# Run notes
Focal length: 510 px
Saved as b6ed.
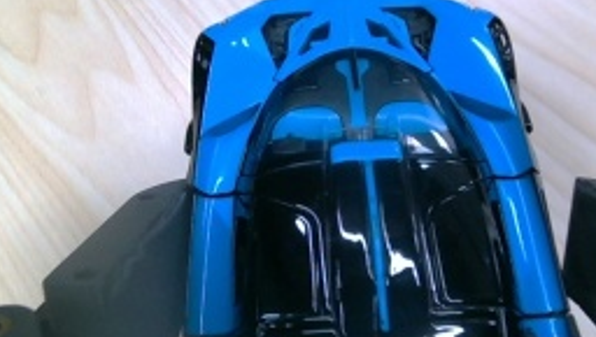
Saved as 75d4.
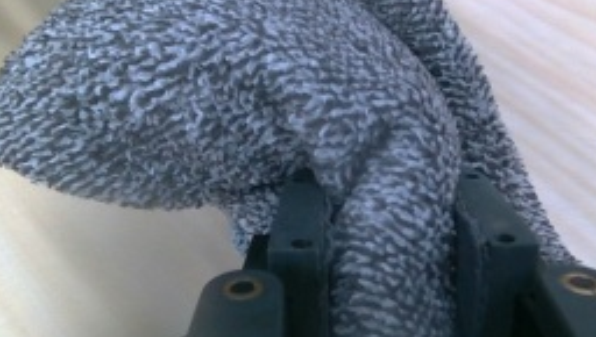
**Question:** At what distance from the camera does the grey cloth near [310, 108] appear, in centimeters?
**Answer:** Looks like 8.5 cm.

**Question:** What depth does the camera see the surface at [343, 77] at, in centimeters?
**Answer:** Roughly 8.7 cm from the viewpoint.

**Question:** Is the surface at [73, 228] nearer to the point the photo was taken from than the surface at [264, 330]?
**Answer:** no

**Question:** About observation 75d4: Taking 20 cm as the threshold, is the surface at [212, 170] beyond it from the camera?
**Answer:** no

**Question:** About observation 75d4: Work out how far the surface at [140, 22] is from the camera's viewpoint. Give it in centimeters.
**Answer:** It's about 9.0 cm away.

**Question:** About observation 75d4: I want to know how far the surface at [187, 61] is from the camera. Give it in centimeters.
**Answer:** Its depth is about 8.7 cm.

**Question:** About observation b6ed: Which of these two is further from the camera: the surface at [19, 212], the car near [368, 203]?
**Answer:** The surface at [19, 212] is the farther one.

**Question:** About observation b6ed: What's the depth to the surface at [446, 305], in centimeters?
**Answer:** Maybe 7.1 cm.

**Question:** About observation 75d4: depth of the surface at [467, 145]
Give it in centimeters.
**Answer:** Depth: 10.1 cm.

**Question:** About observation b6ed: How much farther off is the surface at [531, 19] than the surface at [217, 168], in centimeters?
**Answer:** Around 8.7 cm, I think.

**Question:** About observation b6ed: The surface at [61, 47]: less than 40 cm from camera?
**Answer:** yes

